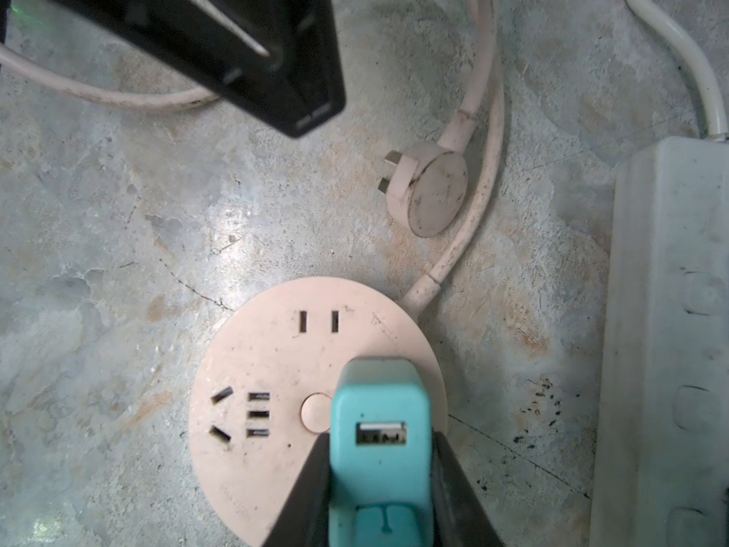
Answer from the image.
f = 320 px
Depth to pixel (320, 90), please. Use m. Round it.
0.07 meters
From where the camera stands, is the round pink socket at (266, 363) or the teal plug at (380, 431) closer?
the teal plug
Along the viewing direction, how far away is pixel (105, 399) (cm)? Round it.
16 centimeters
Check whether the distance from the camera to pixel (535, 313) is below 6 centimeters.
no
